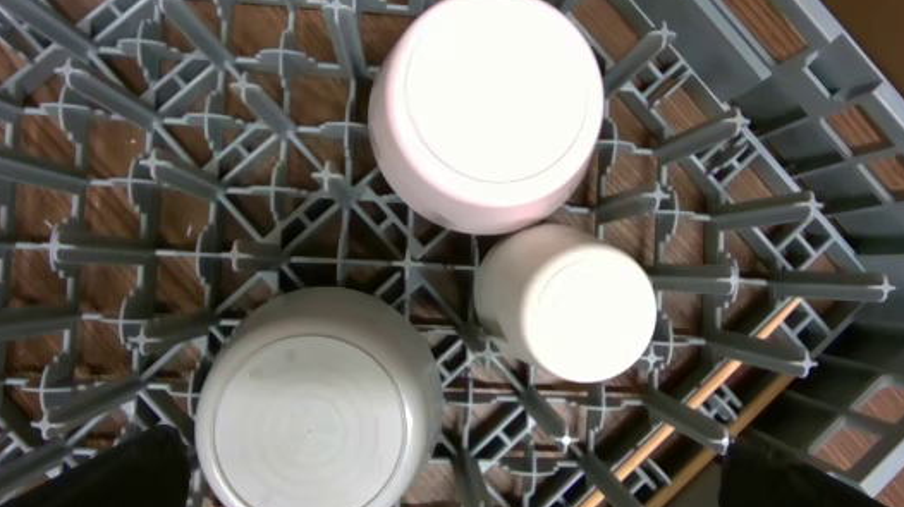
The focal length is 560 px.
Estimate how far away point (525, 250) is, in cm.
25.5
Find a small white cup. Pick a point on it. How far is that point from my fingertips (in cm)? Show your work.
Where the fingertips would meet: at (451, 458), depth ≈ 9.5 cm
Small white cup: at (564, 293), depth ≈ 22.4 cm
Ahead = object depth − fingertip depth = 22.4 − 9.5 = 12.9 cm
Right of the fingertips ≈ 4.4 cm
Down from the fingertips ≈ -2.1 cm
Distance = √(ahead² + right² + down²) = √(12.9² + 4.4² + (-2.1)²) = 13.8 cm
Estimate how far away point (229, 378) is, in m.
0.235
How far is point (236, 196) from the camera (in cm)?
31.5
